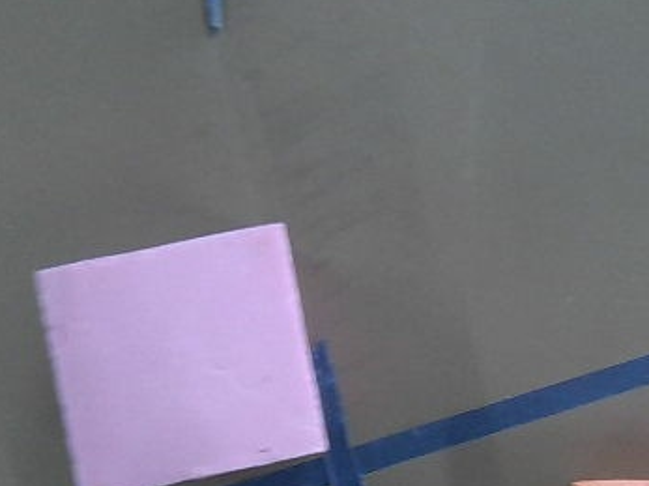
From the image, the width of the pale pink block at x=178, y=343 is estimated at 6.3 cm.
